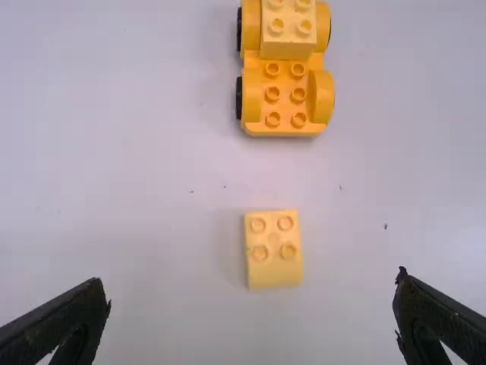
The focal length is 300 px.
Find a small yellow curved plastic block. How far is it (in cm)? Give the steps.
Pixel: (273, 248)
Opposite edges: (270, 210), (276, 288)
Apparent size = √((276 - 270)² + (288 - 210)²) = 78 px
Real size ≈ 4.5 cm
Distance from the camera = focal length × real size / apparent size = 300 × 4.5 / 78 = 17.3 cm
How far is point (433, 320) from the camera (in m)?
0.075
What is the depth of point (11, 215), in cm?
18.2
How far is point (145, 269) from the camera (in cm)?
18.4
